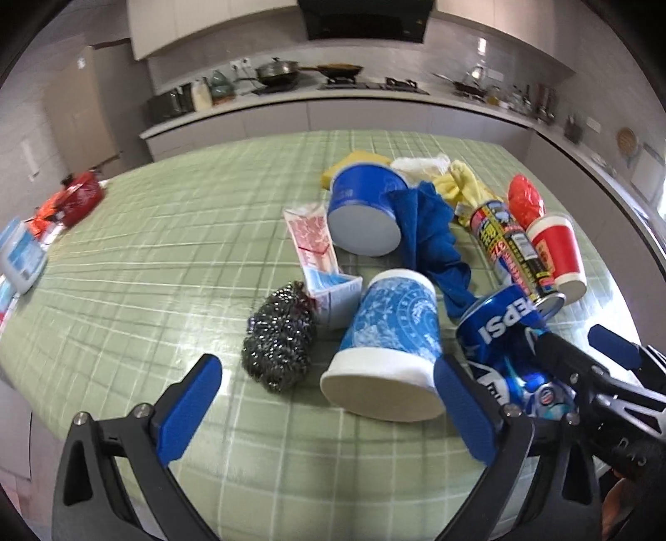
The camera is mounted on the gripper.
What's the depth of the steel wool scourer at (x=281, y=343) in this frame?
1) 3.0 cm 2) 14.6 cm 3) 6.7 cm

2)

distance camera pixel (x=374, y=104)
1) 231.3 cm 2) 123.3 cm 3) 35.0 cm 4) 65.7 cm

2)

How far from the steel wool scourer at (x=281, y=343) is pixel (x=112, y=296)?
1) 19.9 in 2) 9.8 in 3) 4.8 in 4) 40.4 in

2)

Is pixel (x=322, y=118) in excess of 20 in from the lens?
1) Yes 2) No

1)

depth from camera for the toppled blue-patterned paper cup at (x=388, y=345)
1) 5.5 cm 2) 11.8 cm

2)

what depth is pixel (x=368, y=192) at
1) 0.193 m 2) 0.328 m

1)

